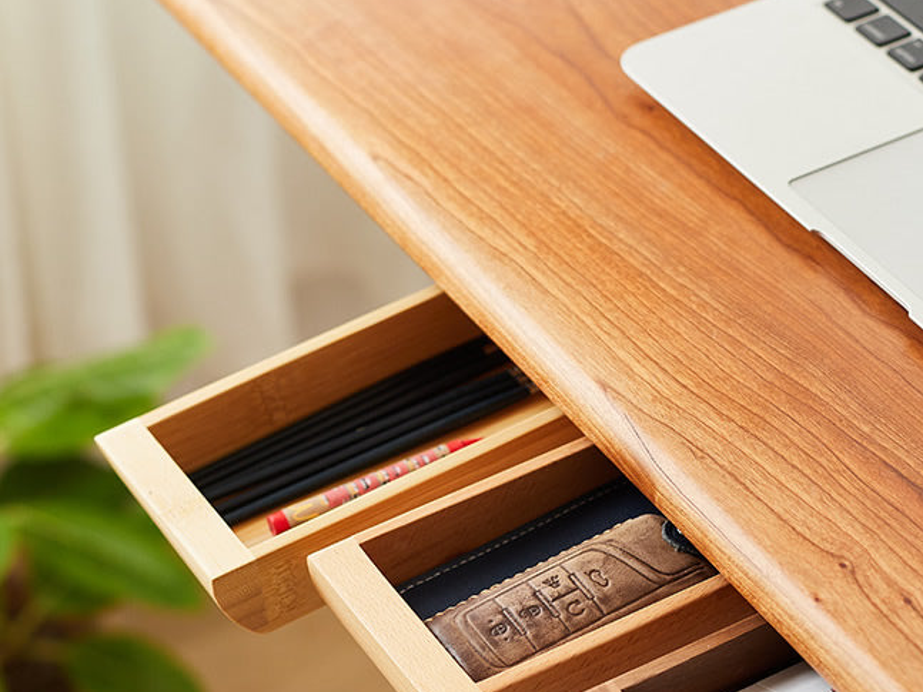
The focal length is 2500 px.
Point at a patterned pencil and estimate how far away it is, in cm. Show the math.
Pixel: (358, 487)
Opposite edges: (270, 527), (478, 438)
Span in the image = √((478 - 270)² + (527 - 438)²) = 226 px
Physical span ≈ 9.3 cm
Depth = focal length · physical span / span in the image = 2500 · 9.3 / 226 = 102.9 cm
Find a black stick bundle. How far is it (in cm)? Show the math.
Pixel: (361, 431)
Opposite edges: (207, 497), (510, 365)
Span in the image = √((510 - 207)² + (497 - 365)²) = 331 px
Physical span ≈ 14.1 cm
Depth = focal length · physical span / span in the image = 2500 · 14.1 / 331 = 106.5 cm
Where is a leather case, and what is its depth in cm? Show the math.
Pixel: (569, 595)
Opposite edges: (447, 647), (686, 544)
Span in the image = √((686 - 447)² + (647 - 544)²) = 260 px
Physical span ≈ 10.0 cm
Depth = focal length · physical span / span in the image = 2500 · 10.0 / 260 = 96.2 cm
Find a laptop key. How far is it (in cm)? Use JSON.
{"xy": [913, 6], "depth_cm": 105.7}
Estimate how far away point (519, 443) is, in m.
1.012
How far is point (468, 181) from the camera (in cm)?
100.9
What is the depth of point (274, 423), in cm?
108.5
